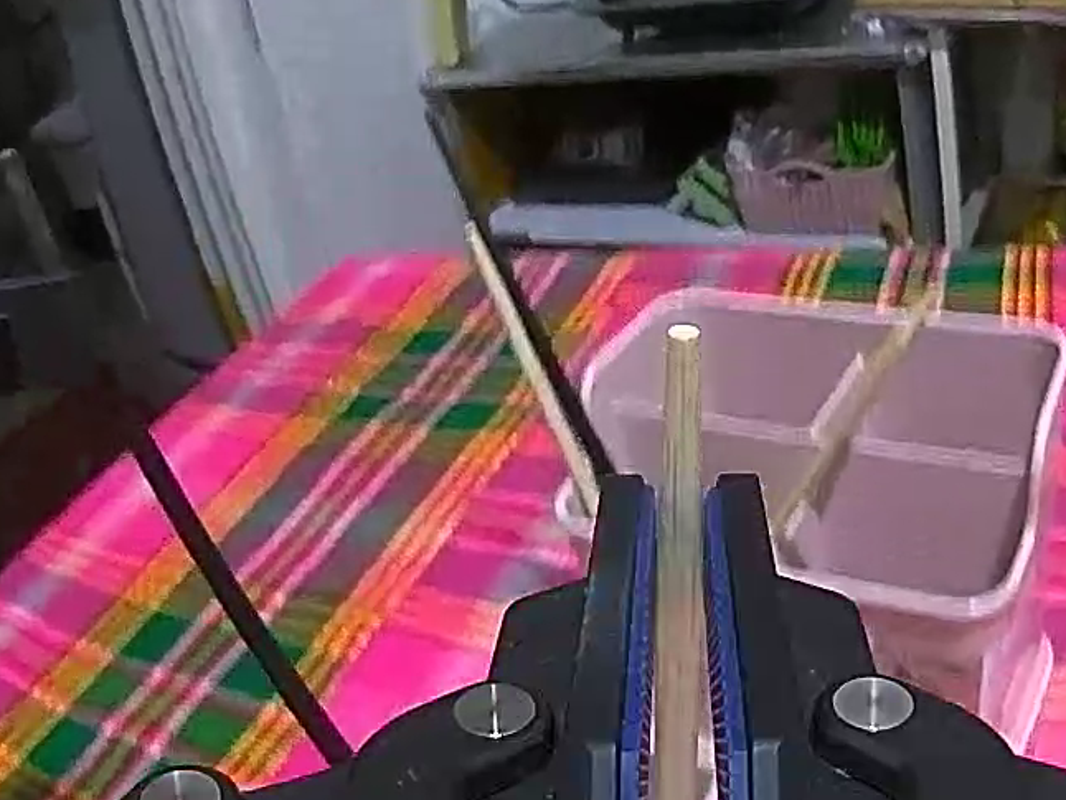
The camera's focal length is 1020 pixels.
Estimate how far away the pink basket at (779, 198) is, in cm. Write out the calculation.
Physical size ≈ 21.0 cm
Edge pixels: (737, 201), (894, 195)
Size in pixels = √((894 − 737)² + (201 − 195)²) = 157 px
Distance from the camera = focal length × physical size / size in pixels = 1020 × 21.0 / 157 = 136.4 cm
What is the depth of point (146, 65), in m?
1.273
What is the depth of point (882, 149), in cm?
127.1
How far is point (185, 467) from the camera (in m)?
0.566
